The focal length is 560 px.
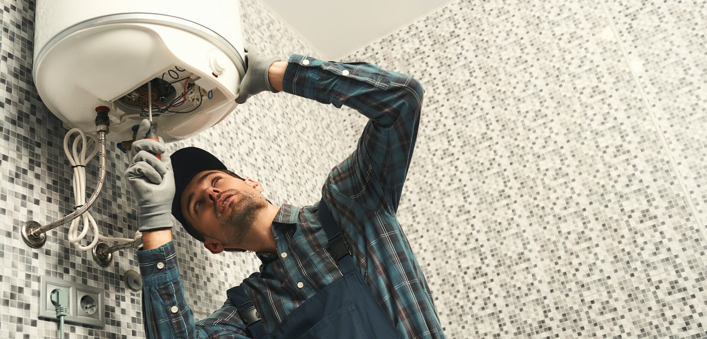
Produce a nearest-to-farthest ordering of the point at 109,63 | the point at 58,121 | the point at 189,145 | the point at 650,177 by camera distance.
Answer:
the point at 109,63
the point at 58,121
the point at 189,145
the point at 650,177

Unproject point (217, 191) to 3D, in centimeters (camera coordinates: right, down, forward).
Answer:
(-31, 5, 126)

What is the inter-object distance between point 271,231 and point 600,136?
51.2 inches

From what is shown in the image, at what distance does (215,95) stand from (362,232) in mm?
424

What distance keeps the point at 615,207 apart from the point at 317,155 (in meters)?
1.11

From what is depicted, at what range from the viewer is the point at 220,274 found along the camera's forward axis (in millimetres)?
1499

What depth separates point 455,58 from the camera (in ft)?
7.55

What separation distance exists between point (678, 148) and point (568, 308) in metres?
0.65

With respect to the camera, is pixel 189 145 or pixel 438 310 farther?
pixel 438 310

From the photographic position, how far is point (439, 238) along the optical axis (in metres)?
2.11

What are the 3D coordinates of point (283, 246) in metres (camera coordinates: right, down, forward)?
(-0.15, 0.17, 1.22)

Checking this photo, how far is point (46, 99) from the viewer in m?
1.10

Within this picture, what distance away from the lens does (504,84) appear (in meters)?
2.17

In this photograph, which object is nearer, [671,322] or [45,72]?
[45,72]

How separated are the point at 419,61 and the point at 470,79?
0.25m

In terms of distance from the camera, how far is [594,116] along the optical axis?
1996 millimetres

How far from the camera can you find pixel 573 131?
2.01 meters

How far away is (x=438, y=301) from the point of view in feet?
6.70

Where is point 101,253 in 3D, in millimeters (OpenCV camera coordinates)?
(-525, 175, 1161)

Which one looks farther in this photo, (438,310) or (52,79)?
(438,310)

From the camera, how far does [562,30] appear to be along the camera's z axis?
2135 millimetres

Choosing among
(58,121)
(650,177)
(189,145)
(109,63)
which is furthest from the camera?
(650,177)

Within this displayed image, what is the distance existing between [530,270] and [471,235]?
0.80 feet
